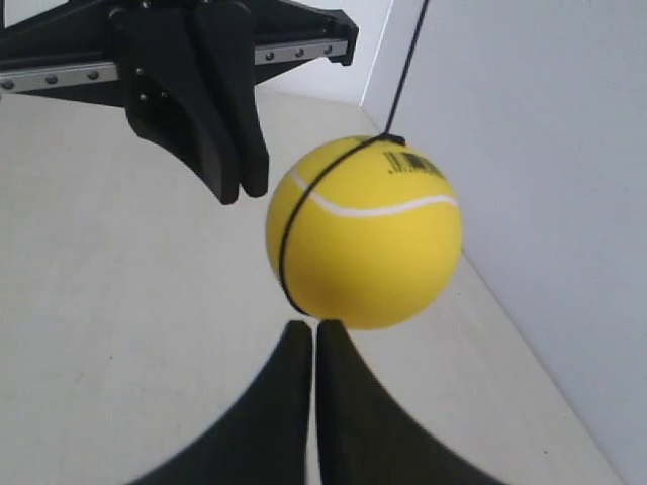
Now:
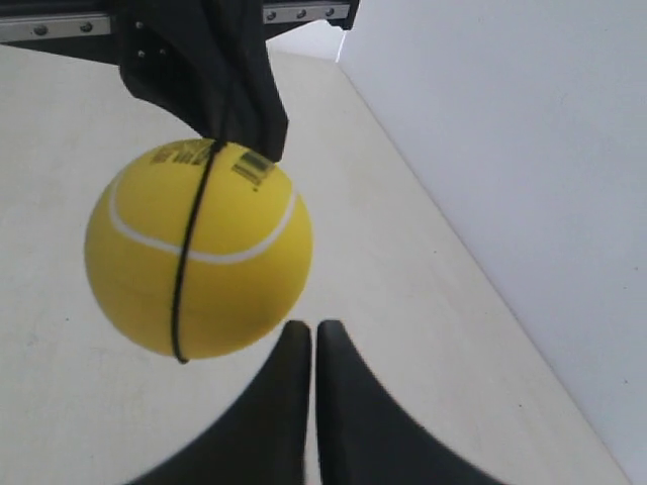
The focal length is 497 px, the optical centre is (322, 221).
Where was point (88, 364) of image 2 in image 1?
[130, 400]
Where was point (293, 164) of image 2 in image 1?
hidden
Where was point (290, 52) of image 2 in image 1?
[313, 96]
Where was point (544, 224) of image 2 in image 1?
[565, 269]
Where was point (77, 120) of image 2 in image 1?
[119, 166]
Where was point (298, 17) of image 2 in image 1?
moved
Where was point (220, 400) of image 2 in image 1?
hidden
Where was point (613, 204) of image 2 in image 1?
[632, 251]
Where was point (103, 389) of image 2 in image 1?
[144, 424]
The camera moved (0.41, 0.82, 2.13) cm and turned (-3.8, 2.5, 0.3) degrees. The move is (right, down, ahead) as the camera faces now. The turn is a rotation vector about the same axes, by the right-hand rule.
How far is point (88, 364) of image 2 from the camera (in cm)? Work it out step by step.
Same point in image 1: (130, 400)
Lens distortion: small
Corrected for the turn = (130, 400) rotated by (3.8, -2.5, -0.3) degrees = (110, 367)
Shift in x = 110 - 88 = 22 px
Pixels from centre = 110 - 322 = -212 px
Depth = (focal length × move right - pixels from centre × move ahead) / shift = (497 × 0.41 - (-212) × 2.13) / 22 = (203.77 - (-451.56)) / 22 = 655.33 / 22 = 29.8 cm
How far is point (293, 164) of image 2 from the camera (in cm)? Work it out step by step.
Same point in image 1: hidden, so can't triangulate
Estimated depth ≈ 56.6 cm
